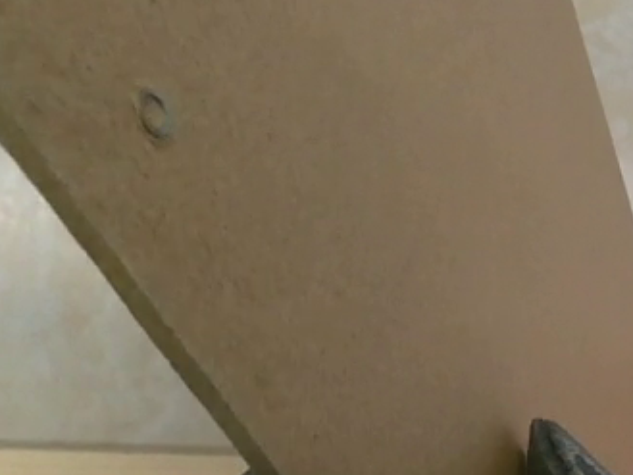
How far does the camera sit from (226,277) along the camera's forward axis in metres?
0.089

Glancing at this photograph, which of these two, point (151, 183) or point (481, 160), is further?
point (481, 160)

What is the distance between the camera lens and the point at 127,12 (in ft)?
0.289

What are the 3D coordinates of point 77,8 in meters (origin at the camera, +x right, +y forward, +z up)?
(-0.021, 0.082, 0.020)

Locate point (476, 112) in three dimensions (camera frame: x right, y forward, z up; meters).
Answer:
(0.033, 0.173, 0.026)

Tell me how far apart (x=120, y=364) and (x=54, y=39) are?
1.204ft

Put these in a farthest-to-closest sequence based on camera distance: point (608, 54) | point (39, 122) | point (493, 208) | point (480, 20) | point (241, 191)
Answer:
point (608, 54), point (480, 20), point (493, 208), point (241, 191), point (39, 122)

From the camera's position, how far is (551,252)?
197mm

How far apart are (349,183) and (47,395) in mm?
335

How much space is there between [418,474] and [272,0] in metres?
0.066

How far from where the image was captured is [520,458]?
14.6 cm

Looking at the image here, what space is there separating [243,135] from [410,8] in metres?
0.069

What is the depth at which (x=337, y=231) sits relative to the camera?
112 millimetres

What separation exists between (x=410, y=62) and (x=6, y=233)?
339 mm

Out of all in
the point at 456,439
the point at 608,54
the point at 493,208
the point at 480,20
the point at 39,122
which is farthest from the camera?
the point at 608,54

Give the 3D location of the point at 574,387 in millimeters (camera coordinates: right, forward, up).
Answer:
(60, 186, -35)

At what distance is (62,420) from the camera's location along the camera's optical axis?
16.24 inches

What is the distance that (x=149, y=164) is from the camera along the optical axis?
0.278 ft

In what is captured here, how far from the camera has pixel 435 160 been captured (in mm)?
148

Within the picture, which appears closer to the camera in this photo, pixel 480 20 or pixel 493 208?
pixel 493 208

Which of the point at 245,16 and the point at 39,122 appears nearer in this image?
the point at 39,122

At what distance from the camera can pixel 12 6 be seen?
75 millimetres

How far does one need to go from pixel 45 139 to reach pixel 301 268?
0.036 metres
